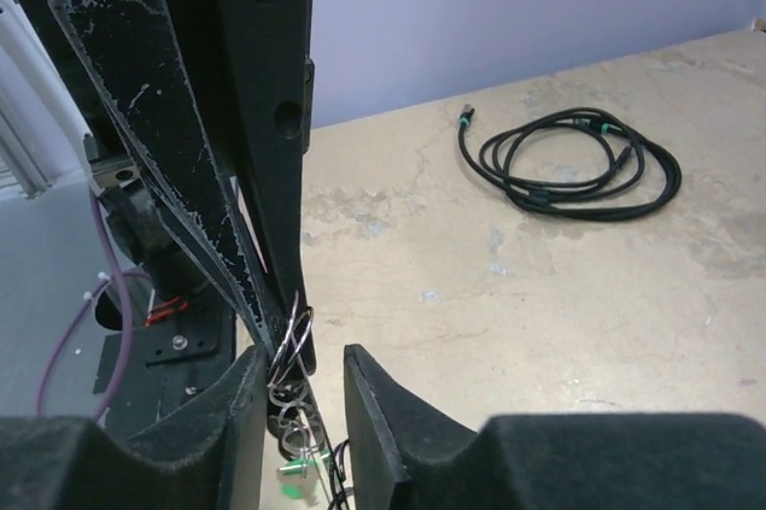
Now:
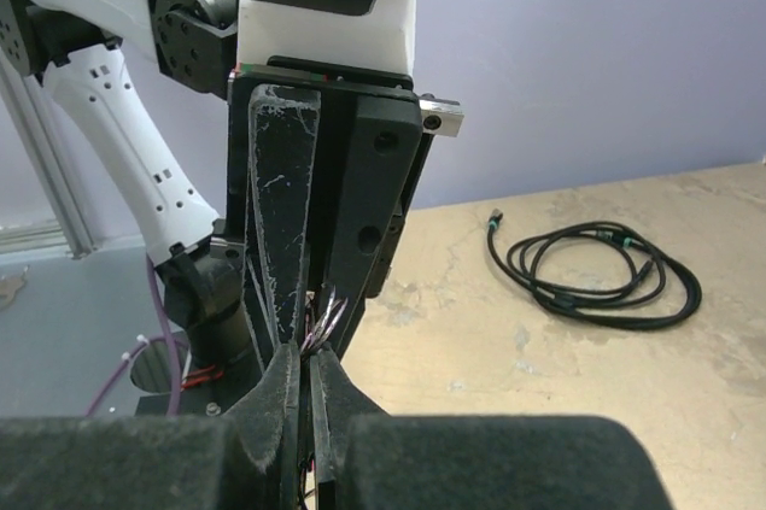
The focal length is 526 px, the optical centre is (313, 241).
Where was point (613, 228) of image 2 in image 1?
[590, 114]
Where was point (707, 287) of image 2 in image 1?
[687, 169]
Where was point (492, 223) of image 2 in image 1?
[464, 120]
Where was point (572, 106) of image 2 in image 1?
out of view
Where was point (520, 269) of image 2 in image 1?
[493, 167]
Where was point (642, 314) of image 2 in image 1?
[619, 203]
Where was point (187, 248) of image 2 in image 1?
[123, 181]
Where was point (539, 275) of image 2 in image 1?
[513, 172]
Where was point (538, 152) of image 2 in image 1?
[511, 37]
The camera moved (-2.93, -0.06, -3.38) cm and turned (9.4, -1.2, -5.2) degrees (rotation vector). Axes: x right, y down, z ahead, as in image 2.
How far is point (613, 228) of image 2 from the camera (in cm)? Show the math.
Same point in image 1: (590, 114)
Lens distortion: small
Corrected for the turn = (590, 114) rotated by (-9.4, 1.2, 5.2) degrees = (604, 227)
Parallax in x = 604 - 613 = -9 px, too small to triangulate
Estimated depth ≈ 63.4 cm
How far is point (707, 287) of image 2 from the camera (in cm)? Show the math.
Same point in image 1: (687, 169)
Lens distortion: small
Corrected for the turn = (687, 169) rotated by (-9.4, 1.2, 5.2) degrees = (704, 290)
Parallax in x = 704 - 707 = -3 px, too small to triangulate
Estimated depth ≈ 55.1 cm
